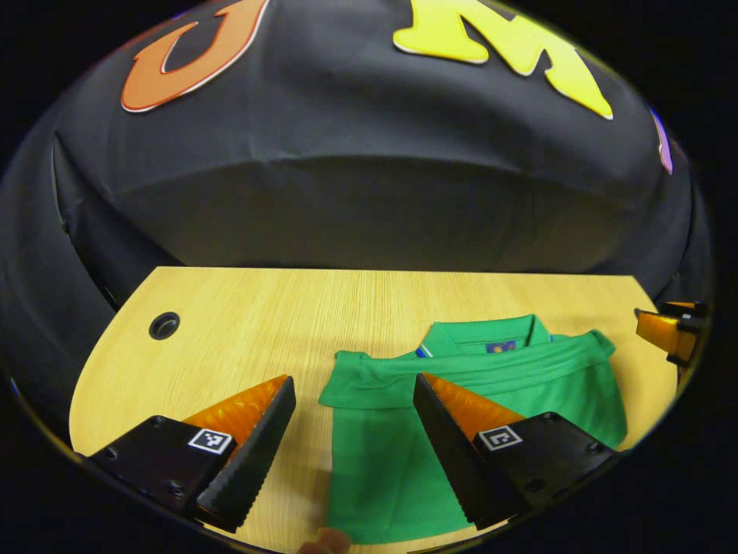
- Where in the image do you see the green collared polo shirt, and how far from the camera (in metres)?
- column 529, row 386, 0.191 metres
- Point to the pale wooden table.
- column 237, row 339
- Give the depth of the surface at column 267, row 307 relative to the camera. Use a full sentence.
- The surface at column 267, row 307 appears at a camera distance of 0.296 metres.
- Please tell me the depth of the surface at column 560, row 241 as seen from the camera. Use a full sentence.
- The estimated depth of the surface at column 560, row 241 from the camera is 0.301 metres.
